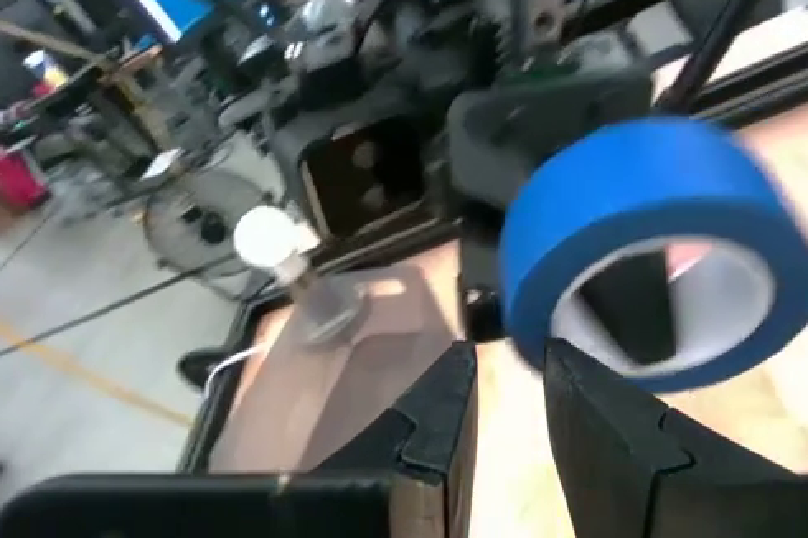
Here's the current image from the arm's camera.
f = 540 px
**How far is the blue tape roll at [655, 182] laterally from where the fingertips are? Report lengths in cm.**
I'd say 2.3cm right.

